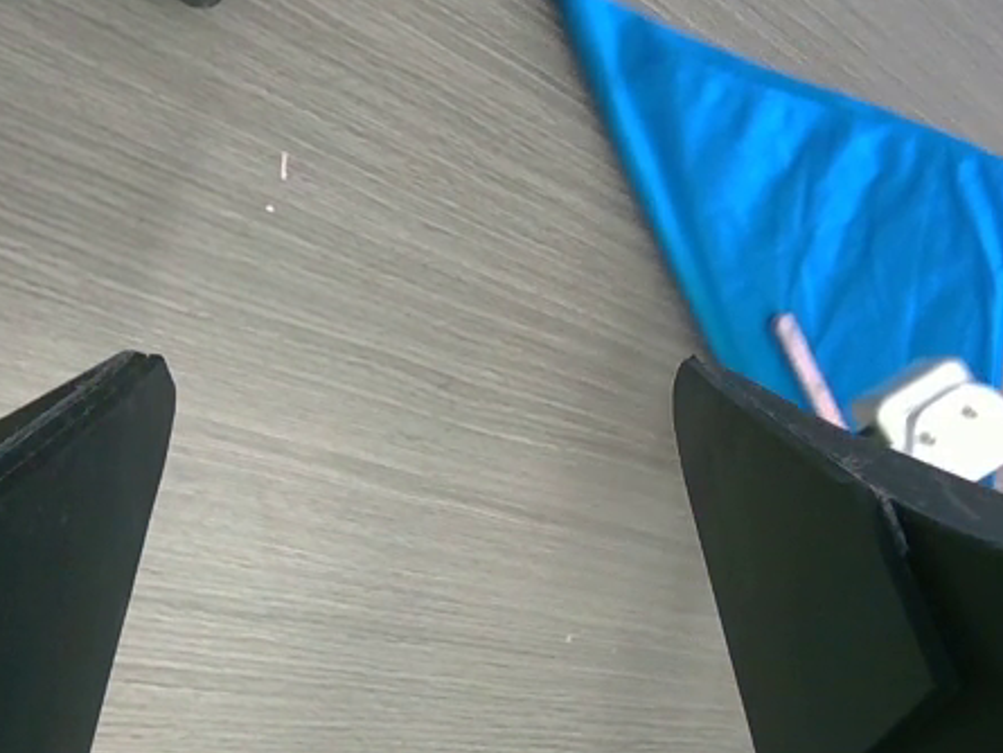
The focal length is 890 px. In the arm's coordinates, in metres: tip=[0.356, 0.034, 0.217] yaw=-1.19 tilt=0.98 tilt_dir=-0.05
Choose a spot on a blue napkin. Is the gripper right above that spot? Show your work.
Blue napkin: pixel (794, 197)
Going straight down, the gripper lands at: (133, 309)
Error right in the picture ~ 0.370 m
Error up in the picture ~ 0.051 m
Picture right, in the arm's axes = (cos(yaw), sin(yaw)) = (cos(-1.19), sin(-1.19)) = (0.372, -0.928)
Picture up, in the arm's axes = (-sin(yaw), cos(yaw)) = (0.928, 0.372)
Move = error right * picture right + error up * picture up = 0.370 * (0.372, -0.928) + 0.051 * (0.928, 0.372) = (0.185, -0.324) m
Target = tip + move = (0.356, 0.034) + (0.185, -0.324) = (0.541, -0.290) m
Distance to move = sqrt(0.185**2 + (-0.324)**2) = 0.373 m
Lined up (within 0.02 m)? 0.373 >= 0.02, so no
